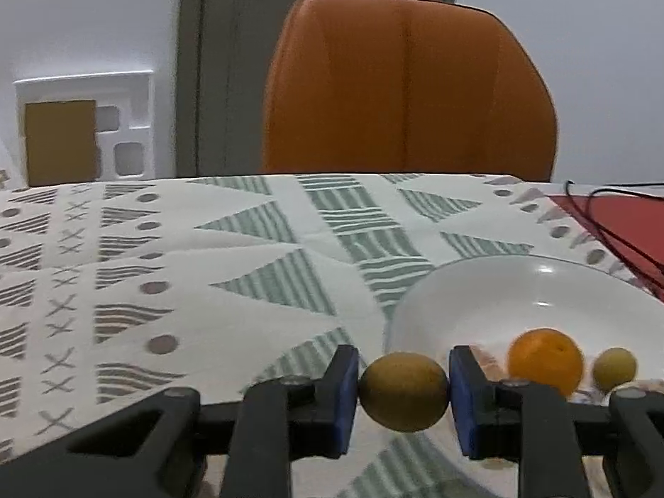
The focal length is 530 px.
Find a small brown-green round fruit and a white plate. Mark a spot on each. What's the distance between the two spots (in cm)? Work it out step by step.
Small brown-green round fruit: pixel (404, 389), depth ≈ 13.0 cm
White plate: pixel (482, 288), depth ≈ 32.0 cm
Offset across the image ≈ 4.7 cm
Depth offset = 32.0 - 13.0 = 19.0 cm
Straight-line distance = sqrt(offset across the image^2 + depth offset^2) = sqrt(4.7^2 + 19.0^2) = 19.6 cm
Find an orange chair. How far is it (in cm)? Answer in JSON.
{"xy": [408, 85], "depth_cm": 75.8}
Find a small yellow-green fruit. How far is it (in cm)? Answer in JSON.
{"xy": [614, 368], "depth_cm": 27.8}
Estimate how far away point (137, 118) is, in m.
1.43
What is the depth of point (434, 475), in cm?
22.1
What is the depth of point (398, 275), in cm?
35.9
